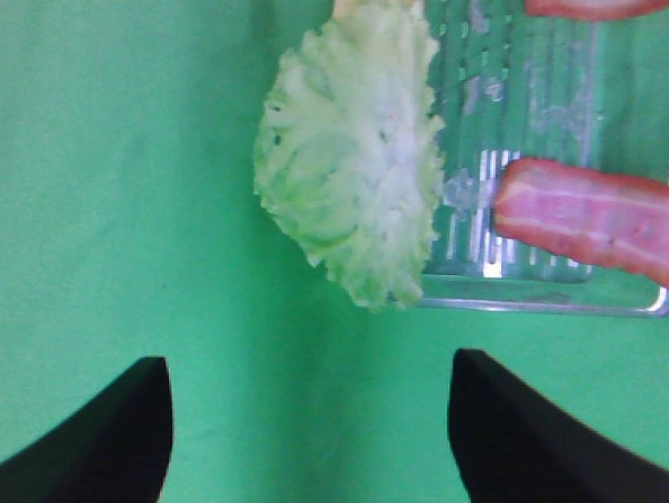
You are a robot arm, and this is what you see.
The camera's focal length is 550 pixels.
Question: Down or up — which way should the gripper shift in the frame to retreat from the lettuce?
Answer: down

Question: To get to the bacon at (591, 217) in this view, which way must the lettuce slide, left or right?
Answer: right

